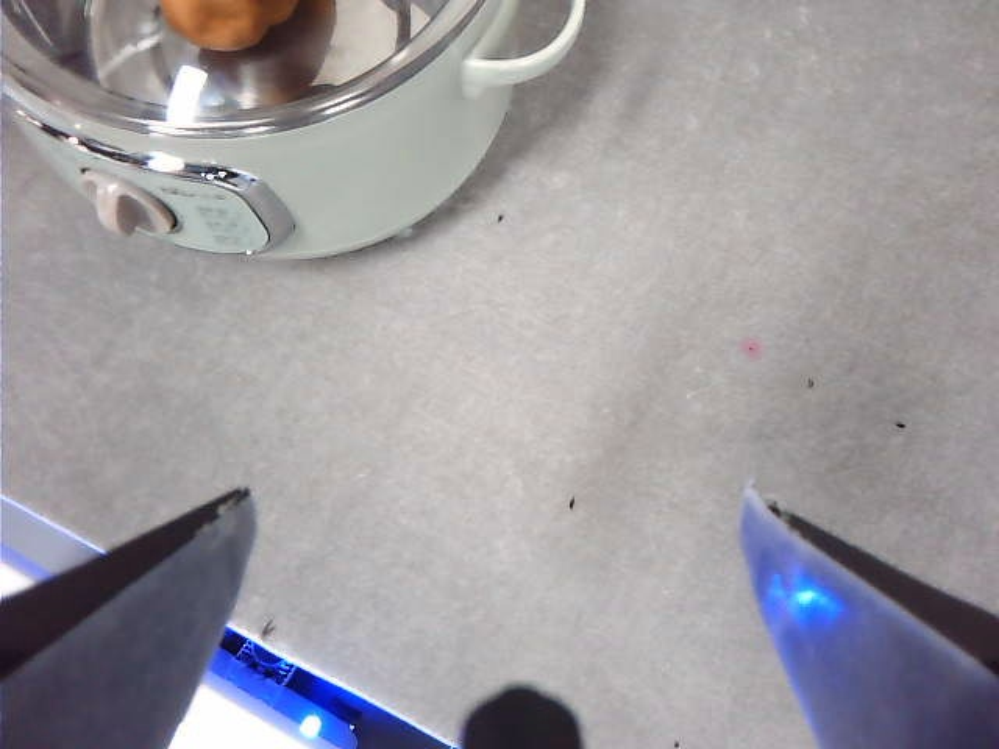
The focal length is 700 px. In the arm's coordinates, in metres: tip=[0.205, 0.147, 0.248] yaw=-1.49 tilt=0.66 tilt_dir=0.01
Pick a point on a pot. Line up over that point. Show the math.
Pot: at (359, 172)
Spot straight below the gripper: (479, 552)
Offset right in the picture ≈ -0.059 m
Offset up in the picture ≈ 0.158 m
Picture right, in the arm's axes = (cos(yaw), sin(yaw)) = (cos(-1.49), sin(-1.49)) = (0.081, -0.997)
Picture up, in the arm's axes = (-sin(yaw), cos(yaw)) = (0.997, 0.081)
Move = offset right × picture right + offset up × picture up = -0.059 × (0.081, -0.997) + 0.158 × (0.997, 0.081) = (0.153, 0.072) m
Target = tip + move = (0.205, 0.147) + (0.153, 0.072) = (0.358, 0.219) m
Length of the move = √(0.153² + 0.072²) = 0.169 m
Lined up before moving (within 0.02 m)? 0.169 ≥ 0.02, so no
